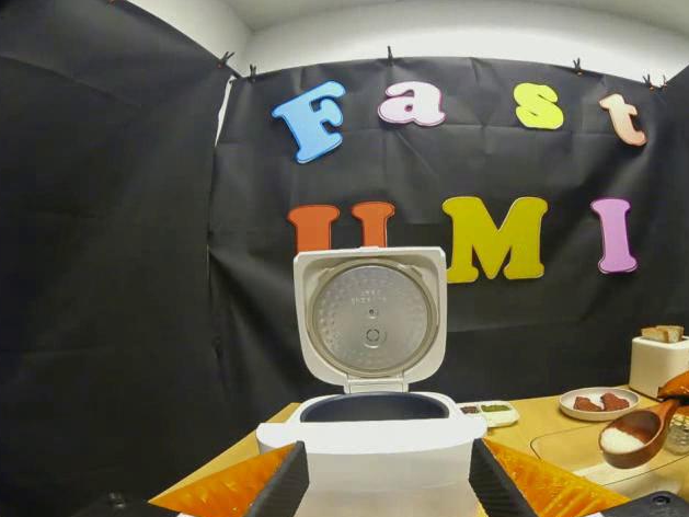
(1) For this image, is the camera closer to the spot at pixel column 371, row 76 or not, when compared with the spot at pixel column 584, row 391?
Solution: no
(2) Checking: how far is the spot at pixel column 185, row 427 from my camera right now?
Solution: Roughly 80.4 cm from the viewpoint.
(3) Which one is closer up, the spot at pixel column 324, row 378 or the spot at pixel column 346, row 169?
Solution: The spot at pixel column 324, row 378, it seems.
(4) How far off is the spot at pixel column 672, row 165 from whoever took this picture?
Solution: Looks like 78.1 cm.
